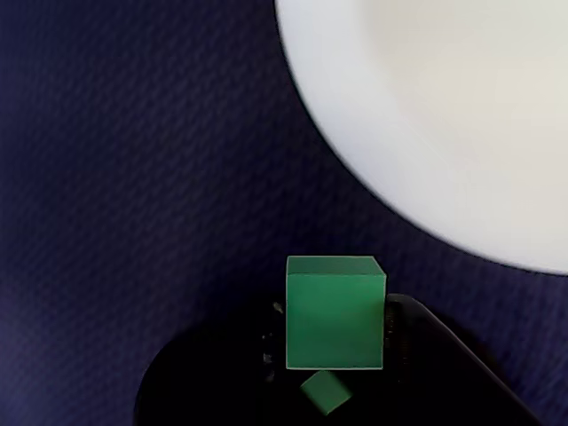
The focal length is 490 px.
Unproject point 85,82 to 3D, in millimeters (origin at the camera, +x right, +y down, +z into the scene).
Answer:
(-149, -81, 268)

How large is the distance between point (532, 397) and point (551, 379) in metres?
0.015

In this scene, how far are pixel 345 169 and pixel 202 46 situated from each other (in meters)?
0.104

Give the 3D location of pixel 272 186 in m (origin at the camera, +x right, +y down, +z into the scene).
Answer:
(-0.025, -0.012, 0.257)

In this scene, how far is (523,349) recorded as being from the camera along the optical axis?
232 millimetres

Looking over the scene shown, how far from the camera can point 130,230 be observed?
0.899 ft

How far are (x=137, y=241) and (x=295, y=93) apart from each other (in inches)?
5.06

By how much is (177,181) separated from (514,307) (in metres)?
0.196

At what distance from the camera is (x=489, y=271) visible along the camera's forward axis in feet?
0.774

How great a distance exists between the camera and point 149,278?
10.85 inches

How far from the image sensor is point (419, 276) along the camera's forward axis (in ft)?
0.812

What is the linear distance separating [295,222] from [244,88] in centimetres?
7.6

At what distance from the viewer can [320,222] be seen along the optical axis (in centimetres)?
25.4

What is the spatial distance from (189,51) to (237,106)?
44 mm

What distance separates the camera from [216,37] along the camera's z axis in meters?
0.248

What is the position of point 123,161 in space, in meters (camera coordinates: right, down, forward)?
(-0.117, -0.029, 0.270)

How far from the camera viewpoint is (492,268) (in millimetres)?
235

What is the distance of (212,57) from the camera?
249mm
